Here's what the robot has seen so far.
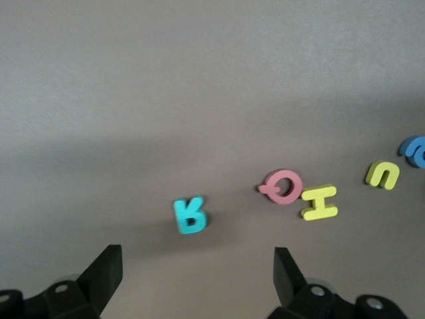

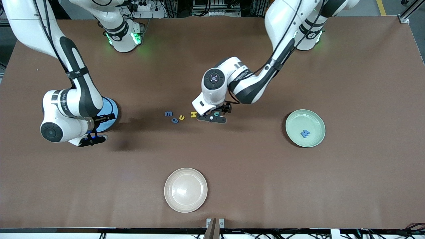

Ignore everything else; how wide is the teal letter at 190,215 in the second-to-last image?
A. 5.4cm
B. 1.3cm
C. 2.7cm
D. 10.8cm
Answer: C
